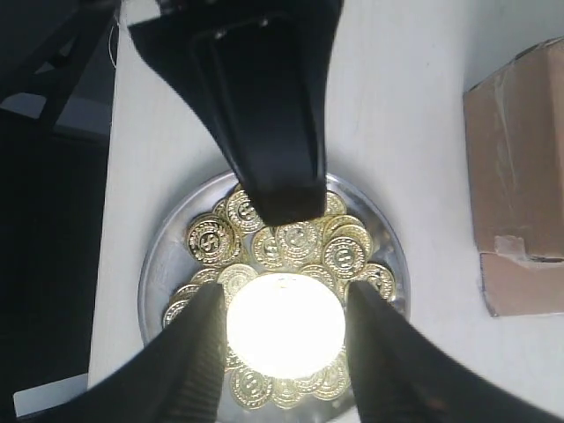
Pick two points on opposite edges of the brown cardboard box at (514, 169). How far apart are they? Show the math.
Physical size: about 19.6 cm
Edge pixels: (514, 60), (514, 314)
Size in pixels = 314 - 60 = 254 px
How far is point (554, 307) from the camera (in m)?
0.352
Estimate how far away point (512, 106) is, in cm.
29.2
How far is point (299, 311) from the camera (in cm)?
12.3
